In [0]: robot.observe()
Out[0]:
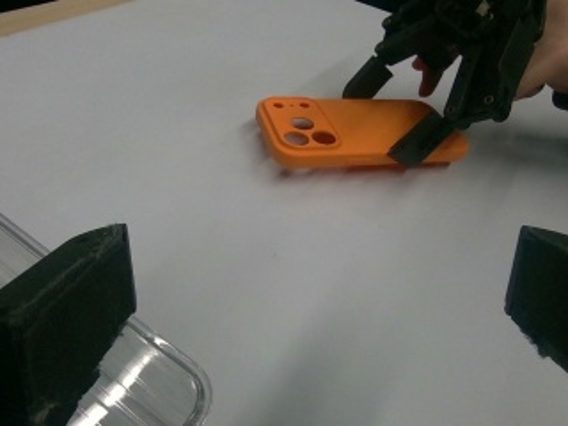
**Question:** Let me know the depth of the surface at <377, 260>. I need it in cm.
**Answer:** 23

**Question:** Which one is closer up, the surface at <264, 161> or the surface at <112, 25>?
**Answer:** surface at <264, 161>

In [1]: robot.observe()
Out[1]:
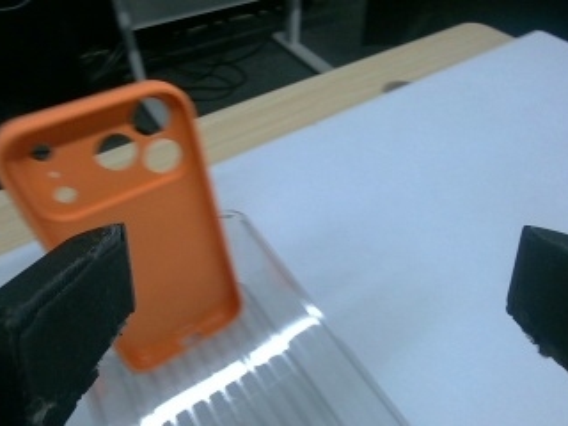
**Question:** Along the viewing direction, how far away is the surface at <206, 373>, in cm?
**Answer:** 23

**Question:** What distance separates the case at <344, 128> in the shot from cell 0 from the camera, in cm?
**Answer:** 28

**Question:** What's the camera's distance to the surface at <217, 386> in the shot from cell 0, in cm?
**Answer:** 17

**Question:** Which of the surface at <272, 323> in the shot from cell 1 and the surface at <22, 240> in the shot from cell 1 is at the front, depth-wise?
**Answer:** surface at <272, 323> in the shot from cell 1

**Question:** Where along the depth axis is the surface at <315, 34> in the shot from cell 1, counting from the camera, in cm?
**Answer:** 195

